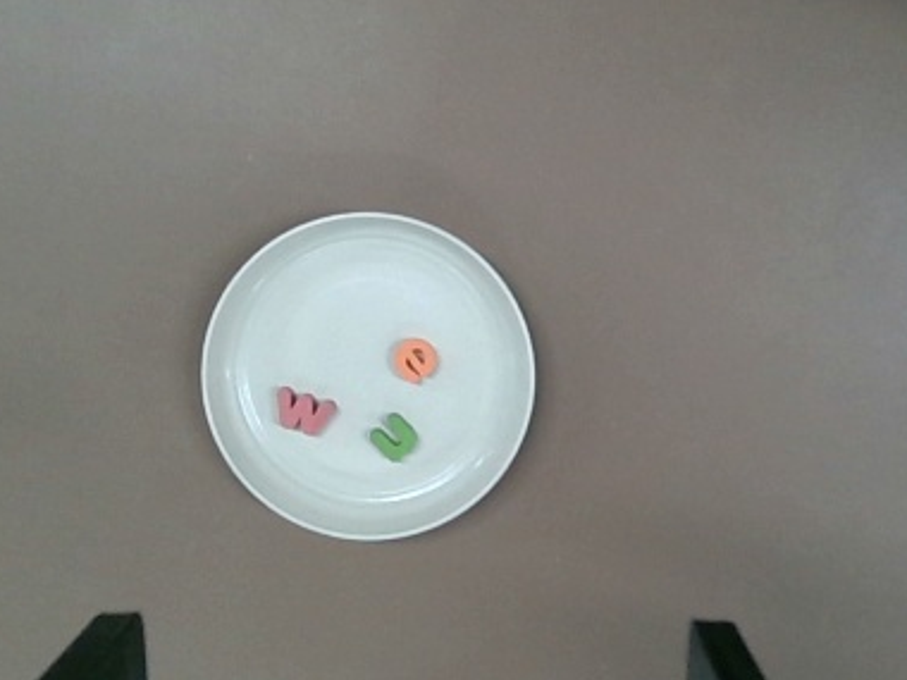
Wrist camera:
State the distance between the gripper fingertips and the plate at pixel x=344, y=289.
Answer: 41.5 centimetres.
